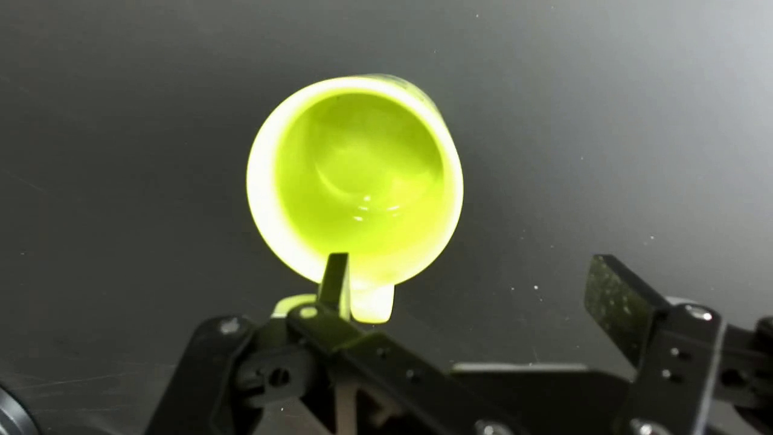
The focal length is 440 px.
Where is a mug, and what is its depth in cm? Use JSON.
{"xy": [368, 151], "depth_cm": 26.3}
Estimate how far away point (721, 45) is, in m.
0.234
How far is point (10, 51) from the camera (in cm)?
26.0
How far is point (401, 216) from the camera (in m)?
0.257
